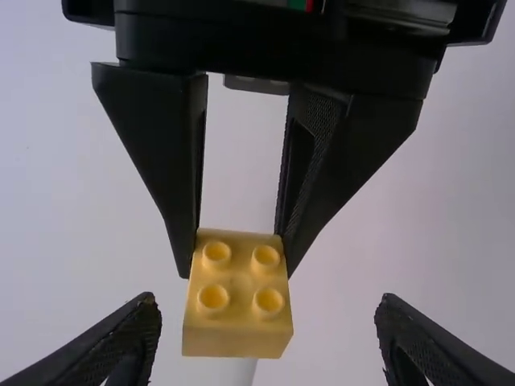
Operator: Judging by the image, how wide do you think the yellow block at column 237, row 293 is?
(a) 7.4 cm
(b) 3.0 cm
(c) 1.9 cm
(d) 4.7 cm
Robot: (b) 3.0 cm
